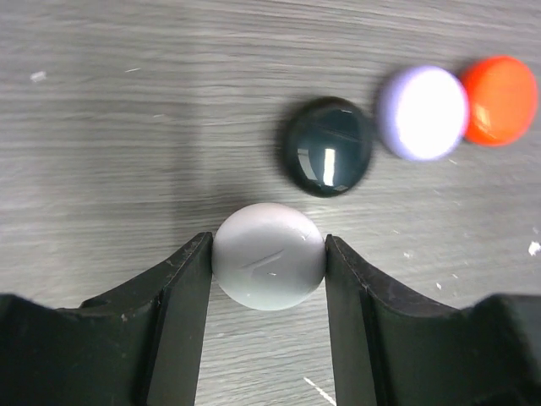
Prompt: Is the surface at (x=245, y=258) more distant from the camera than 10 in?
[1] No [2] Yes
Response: 1

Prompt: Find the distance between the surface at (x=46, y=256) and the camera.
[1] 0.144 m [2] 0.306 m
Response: 1

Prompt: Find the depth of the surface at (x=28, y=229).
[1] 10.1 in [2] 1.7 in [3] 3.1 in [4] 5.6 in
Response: 4

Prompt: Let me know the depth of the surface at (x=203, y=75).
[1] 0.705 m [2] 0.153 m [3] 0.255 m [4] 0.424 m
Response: 2

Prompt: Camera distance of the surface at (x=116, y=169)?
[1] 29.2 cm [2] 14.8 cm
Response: 2

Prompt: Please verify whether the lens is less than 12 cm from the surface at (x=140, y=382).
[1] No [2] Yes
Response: 2

